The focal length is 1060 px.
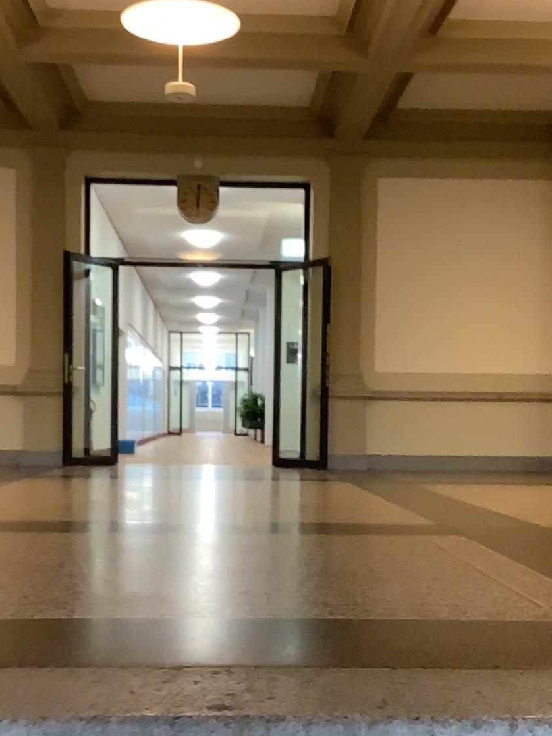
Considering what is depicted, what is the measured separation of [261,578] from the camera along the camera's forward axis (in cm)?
330

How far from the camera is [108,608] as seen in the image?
2828mm

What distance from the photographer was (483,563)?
361cm

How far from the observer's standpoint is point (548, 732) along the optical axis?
1.94 metres

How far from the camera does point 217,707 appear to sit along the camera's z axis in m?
1.93

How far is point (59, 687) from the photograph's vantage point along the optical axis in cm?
203

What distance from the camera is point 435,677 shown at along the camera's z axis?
7.05 ft
